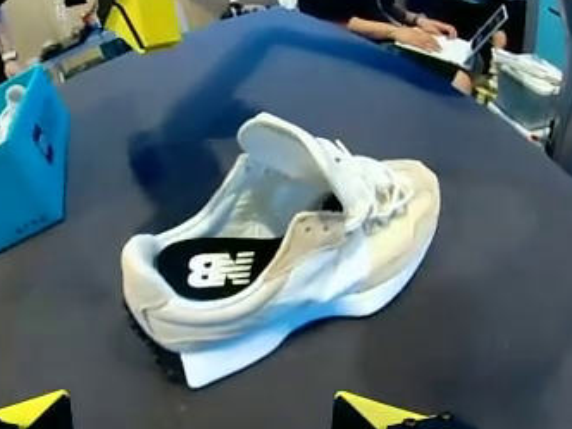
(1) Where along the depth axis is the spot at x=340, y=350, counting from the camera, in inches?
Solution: 10.7 in
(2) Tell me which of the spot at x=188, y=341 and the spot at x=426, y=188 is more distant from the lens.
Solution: The spot at x=426, y=188
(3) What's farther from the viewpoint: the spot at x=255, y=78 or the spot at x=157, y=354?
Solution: The spot at x=255, y=78
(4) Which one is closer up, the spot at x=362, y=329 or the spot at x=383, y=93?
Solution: The spot at x=362, y=329
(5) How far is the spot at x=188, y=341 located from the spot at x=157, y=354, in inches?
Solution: 1.8 in
